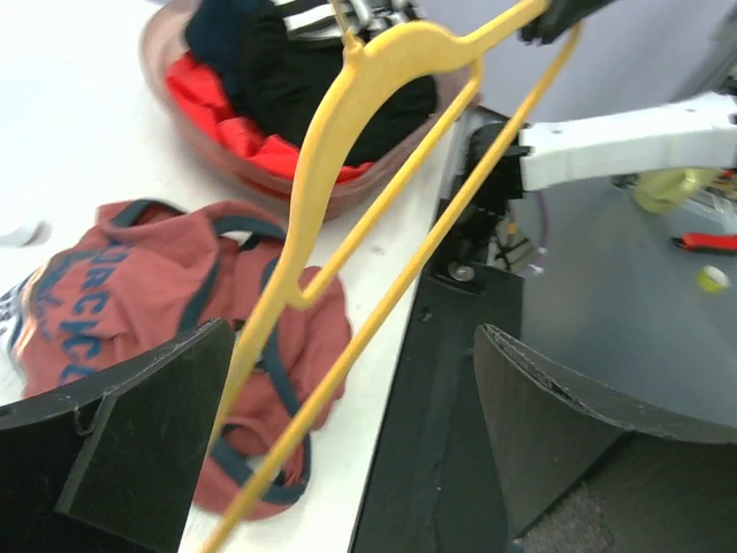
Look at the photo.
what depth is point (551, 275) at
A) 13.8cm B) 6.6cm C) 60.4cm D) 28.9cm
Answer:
C
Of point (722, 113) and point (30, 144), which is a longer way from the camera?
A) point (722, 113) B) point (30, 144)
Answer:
B
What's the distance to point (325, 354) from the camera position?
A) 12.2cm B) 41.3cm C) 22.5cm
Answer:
B
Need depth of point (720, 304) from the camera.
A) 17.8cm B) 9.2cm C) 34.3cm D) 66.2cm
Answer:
D
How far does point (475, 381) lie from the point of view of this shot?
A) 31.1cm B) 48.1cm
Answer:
B
